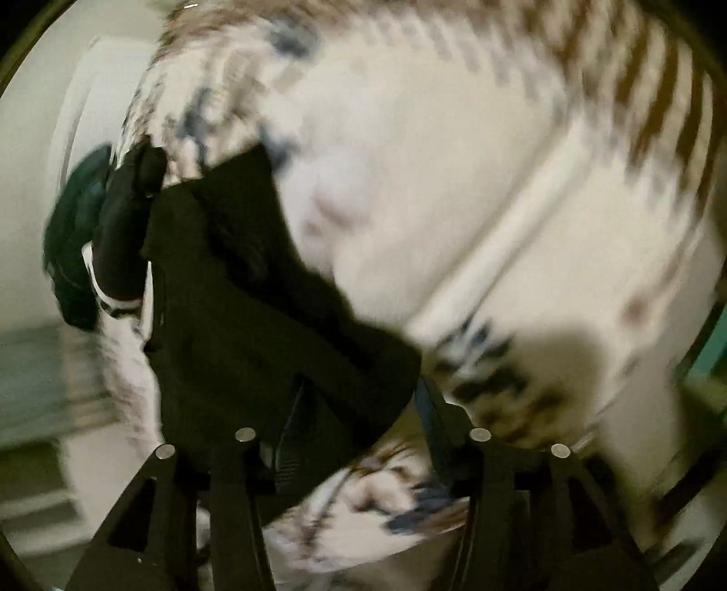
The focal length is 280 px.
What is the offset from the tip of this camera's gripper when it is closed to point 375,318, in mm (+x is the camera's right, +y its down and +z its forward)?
(8, -29, 55)

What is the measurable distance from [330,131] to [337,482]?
31.4 cm

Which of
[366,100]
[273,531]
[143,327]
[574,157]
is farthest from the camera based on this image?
[143,327]

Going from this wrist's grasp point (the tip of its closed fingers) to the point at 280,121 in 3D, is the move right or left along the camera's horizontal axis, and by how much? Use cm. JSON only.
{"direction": "left", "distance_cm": 6.9}

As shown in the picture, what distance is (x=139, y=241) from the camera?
34.7cm

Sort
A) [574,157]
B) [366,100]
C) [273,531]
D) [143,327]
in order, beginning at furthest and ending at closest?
[143,327] → [273,531] → [366,100] → [574,157]

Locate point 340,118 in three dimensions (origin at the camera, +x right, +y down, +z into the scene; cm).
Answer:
(-1.4, -12.9, 15.9)

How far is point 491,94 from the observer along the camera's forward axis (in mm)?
114

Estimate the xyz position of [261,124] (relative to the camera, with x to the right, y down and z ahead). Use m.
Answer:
(-0.090, -0.166, 0.201)

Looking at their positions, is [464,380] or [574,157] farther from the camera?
[464,380]

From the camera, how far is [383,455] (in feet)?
0.719

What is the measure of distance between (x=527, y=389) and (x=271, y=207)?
0.228 meters

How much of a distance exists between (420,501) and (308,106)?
346 mm

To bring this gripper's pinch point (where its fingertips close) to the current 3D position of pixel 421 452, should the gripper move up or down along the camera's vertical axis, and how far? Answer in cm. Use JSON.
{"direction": "down", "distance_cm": 8.0}

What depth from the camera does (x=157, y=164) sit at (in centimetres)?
29.4

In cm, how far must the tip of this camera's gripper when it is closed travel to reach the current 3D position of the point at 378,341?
6.1

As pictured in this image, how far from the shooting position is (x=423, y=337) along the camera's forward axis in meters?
0.178

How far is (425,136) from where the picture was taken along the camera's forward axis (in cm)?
13.8

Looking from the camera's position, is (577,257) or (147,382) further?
(147,382)

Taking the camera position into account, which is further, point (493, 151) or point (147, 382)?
point (147, 382)

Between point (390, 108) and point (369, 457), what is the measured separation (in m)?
0.272

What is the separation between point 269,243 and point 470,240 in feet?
0.470

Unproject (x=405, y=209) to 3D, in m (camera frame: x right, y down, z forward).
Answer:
(0.025, -0.057, 0.154)

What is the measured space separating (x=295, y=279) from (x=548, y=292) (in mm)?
173

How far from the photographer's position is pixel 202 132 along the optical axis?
0.254m

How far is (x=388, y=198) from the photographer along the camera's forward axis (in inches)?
6.16

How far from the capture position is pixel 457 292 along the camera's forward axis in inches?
6.32
